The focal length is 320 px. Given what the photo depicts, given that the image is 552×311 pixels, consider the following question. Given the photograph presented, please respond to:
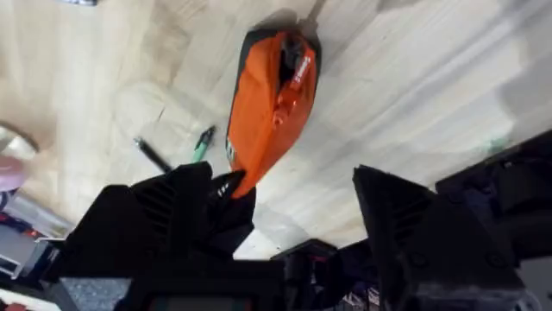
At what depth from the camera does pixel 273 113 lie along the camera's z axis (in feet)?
0.89

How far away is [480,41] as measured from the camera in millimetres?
287

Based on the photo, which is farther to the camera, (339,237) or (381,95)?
(339,237)

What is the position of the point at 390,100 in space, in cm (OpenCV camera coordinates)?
(12.5, -5.7, 35.8)

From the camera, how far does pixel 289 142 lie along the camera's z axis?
0.32 m

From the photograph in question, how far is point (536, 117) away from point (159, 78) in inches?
17.03

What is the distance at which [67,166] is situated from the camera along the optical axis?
611 mm

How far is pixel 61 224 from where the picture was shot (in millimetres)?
837

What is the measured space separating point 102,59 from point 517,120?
19.02 inches

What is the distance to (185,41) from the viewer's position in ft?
1.10

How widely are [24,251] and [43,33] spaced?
719 mm

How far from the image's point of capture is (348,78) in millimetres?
342

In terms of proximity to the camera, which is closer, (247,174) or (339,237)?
(247,174)

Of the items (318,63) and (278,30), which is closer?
(278,30)

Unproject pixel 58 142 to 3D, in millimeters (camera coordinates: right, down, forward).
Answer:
(-381, -16, 542)

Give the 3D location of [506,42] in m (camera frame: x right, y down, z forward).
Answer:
(0.205, -0.098, 0.284)

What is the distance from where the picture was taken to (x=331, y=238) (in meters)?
0.69

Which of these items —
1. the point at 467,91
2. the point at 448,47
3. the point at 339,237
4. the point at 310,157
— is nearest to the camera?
the point at 448,47

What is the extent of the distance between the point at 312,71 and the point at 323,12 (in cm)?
5.7

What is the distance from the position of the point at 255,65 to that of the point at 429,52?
167 mm

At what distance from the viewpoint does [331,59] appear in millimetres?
326

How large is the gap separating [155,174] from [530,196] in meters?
0.56

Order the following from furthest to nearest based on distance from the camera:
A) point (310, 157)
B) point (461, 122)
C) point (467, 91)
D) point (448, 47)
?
point (310, 157) → point (461, 122) → point (467, 91) → point (448, 47)
